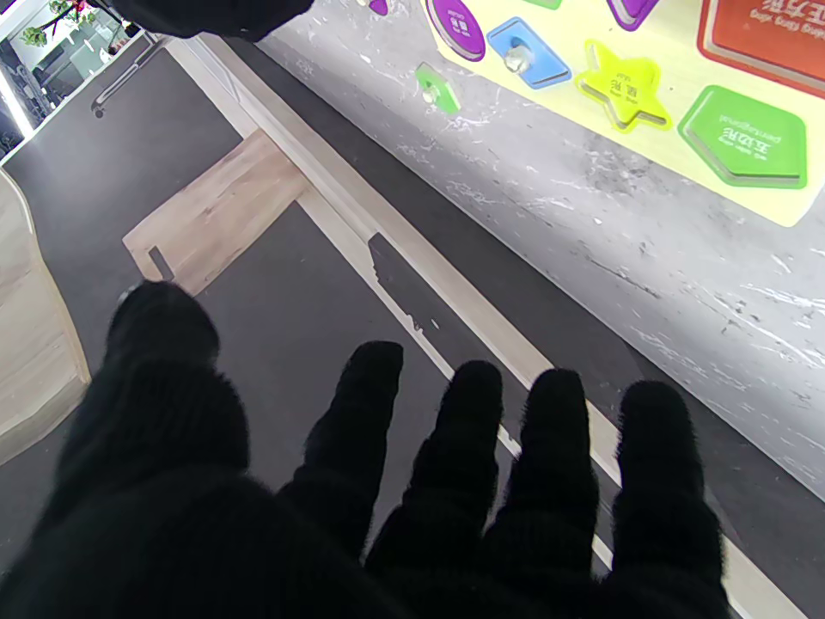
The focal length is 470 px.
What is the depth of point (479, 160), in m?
0.429
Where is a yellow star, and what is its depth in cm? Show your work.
Pixel: (619, 82)
Edges: (578, 75), (662, 106)
Apparent size = √((662 - 578)² + (106 - 75)²) = 90 px
Actual size ≈ 4.1 cm
Distance from the camera = focal length × actual size / apparent size = 470 × 4.1 / 90 = 21.4 cm
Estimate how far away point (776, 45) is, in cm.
13.9
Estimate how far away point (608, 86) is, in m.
0.211
